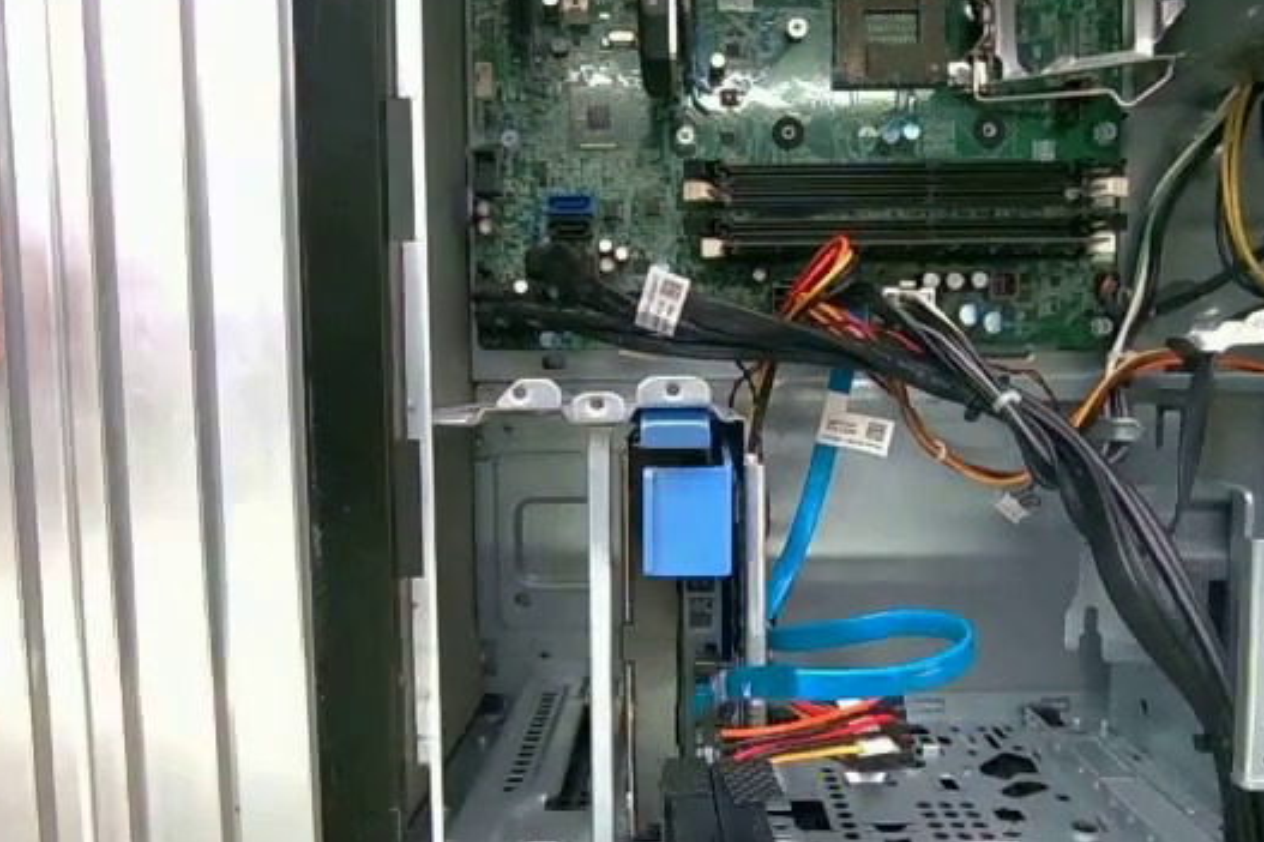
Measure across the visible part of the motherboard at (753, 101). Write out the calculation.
Real size ≈ 24.0 cm
Edge pixels: (473, 101), (1116, 101)
Size in pixels = 1116 - 473 = 643 px
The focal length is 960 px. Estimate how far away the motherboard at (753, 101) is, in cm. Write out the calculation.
Distance from the camera = focal length · real size / size in pixels = 960 · 24.0 / 643 = 35.8 cm
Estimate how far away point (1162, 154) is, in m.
0.362
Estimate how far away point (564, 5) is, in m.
0.342
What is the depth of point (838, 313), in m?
0.316
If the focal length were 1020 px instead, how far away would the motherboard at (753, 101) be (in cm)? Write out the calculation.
Distance from the camera = focal length · real size / size in pixels = 1020 · 24.0 / 643 = 38.1 cm
